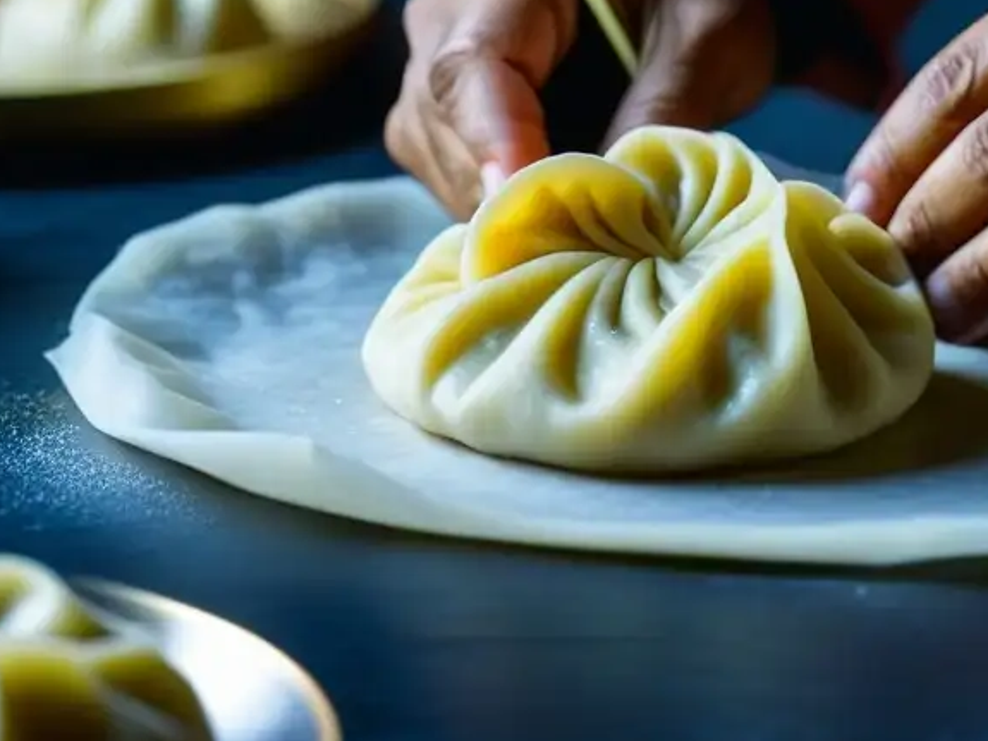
Of the spot at <38, 661> and the pleated dumpling near <653, 318>, the more distant from the viewpoint is the pleated dumpling near <653, 318>.
distance from the flour-dusted dough near <916, 487> to the pleated dumpling near <653, 318> is roughly 61mm
The scene depth at the spot at <244, 341> is 672mm.
